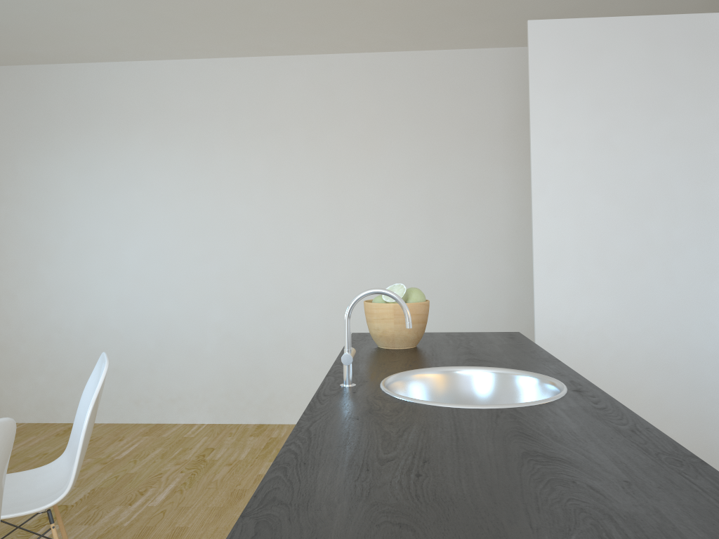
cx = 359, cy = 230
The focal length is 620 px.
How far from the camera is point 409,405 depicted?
1195 mm

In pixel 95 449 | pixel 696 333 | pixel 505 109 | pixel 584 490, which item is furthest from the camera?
pixel 505 109

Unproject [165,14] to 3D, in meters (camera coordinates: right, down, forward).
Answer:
(-1.18, -1.31, 3.77)

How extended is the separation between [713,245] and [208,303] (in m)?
3.26

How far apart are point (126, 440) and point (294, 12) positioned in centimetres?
300

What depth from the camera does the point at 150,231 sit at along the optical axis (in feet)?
15.2

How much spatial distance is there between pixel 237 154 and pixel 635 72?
108 inches

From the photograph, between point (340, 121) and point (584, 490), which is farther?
point (340, 121)

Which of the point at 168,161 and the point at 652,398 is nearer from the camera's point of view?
the point at 652,398

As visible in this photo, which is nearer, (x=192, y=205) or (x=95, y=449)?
(x=95, y=449)

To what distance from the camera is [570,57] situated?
10.2 ft

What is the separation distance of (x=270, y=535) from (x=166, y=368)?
4210 millimetres

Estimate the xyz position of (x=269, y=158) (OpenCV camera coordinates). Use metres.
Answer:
(-0.66, -0.53, 4.58)

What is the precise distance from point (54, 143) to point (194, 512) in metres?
3.04

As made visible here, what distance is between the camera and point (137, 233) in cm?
463

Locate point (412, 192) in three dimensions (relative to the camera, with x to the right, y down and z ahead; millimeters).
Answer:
(384, -273, 4502)

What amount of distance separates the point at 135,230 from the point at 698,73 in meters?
3.78

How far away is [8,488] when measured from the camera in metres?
2.13

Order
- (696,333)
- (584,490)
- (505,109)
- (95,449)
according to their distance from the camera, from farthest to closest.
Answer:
(505,109), (95,449), (696,333), (584,490)

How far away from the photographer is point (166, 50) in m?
4.44

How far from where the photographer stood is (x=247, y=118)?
15.1 feet

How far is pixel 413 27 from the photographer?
405 centimetres

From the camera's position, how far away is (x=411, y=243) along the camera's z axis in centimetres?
449
